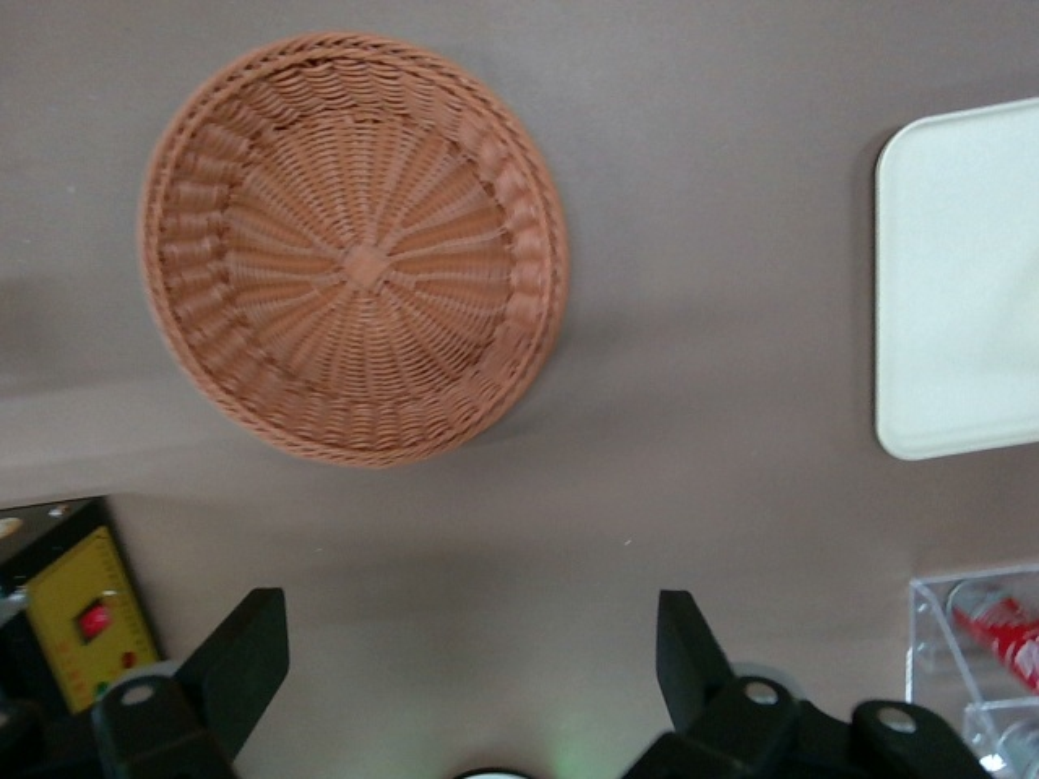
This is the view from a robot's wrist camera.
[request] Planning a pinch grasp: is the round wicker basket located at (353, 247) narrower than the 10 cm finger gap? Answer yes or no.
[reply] no
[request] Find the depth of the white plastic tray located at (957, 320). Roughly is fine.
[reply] 50 cm
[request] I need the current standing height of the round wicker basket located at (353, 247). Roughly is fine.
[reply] 6 cm
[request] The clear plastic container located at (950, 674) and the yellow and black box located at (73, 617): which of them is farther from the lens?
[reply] the clear plastic container
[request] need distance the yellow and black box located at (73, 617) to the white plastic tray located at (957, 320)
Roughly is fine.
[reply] 74 cm
